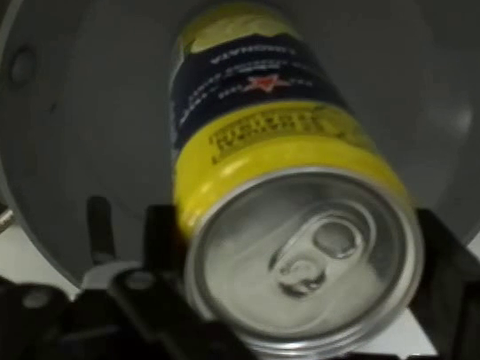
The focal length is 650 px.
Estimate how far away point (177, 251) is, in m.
0.150
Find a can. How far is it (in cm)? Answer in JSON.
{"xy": [295, 214], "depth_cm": 14.9}
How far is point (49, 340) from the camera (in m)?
0.106
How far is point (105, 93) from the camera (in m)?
0.285
